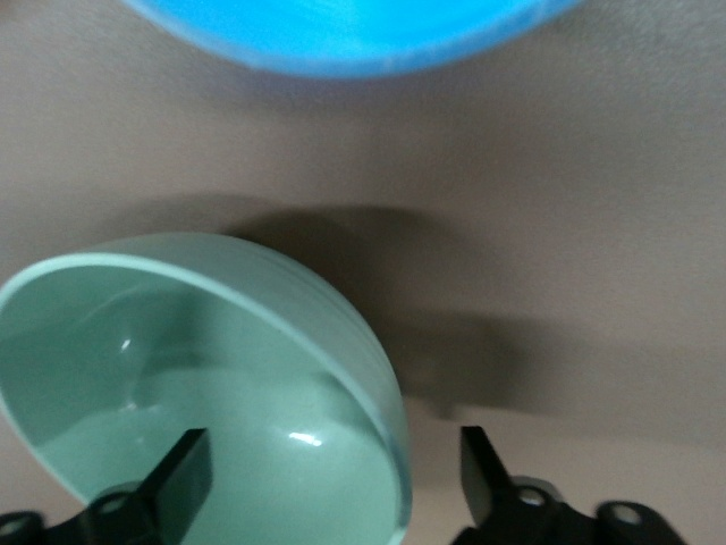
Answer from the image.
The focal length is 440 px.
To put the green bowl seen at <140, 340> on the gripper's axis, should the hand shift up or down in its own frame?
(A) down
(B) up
(B) up
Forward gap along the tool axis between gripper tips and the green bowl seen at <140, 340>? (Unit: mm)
17 mm
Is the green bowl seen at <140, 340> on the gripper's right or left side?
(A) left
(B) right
(A) left
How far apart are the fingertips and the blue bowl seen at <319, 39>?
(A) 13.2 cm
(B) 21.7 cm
(A) 13.2 cm
